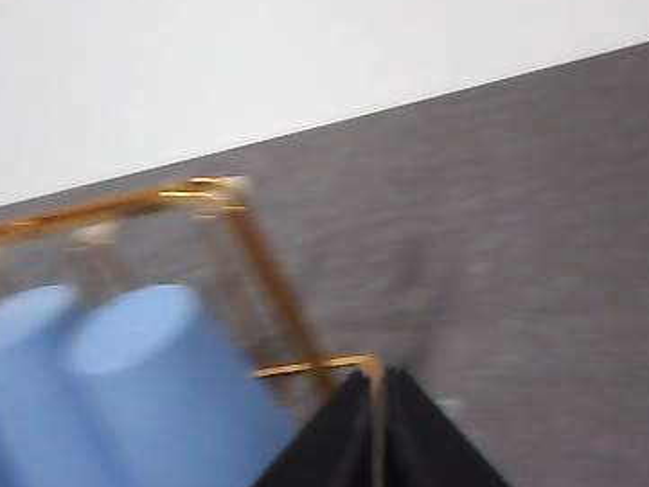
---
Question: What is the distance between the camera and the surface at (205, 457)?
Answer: Somewhere near 13.3in.

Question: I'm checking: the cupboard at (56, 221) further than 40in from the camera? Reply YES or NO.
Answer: NO

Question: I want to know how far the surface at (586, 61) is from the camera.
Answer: Somewhere near 27.4in.

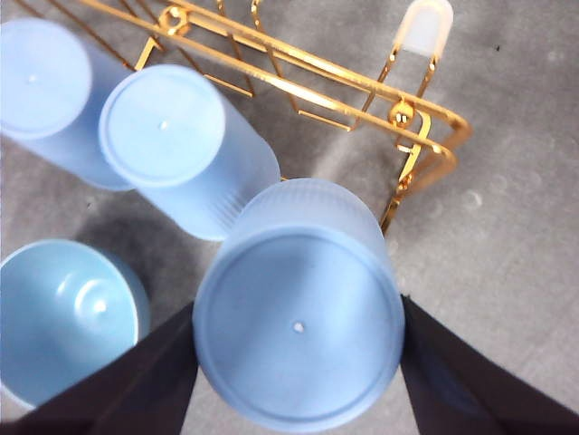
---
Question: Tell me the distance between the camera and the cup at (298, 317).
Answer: I'd estimate 4.2in.

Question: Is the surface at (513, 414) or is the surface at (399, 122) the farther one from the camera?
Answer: My answer is the surface at (399, 122).

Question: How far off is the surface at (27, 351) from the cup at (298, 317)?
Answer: Looks like 11.4in.

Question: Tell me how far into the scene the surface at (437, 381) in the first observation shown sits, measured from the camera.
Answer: About 18.1in from the camera.

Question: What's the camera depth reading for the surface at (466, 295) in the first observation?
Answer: 20.0in.

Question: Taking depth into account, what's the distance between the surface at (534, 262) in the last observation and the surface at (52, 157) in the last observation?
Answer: Close to 12.3in.

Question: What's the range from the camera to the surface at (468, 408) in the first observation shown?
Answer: Estimated at 17.1in.

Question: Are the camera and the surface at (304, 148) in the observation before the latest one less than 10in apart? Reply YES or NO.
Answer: NO

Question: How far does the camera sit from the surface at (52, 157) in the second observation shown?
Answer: Its depth is about 8.3in.

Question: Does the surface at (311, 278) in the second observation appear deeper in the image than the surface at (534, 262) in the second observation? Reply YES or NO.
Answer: NO

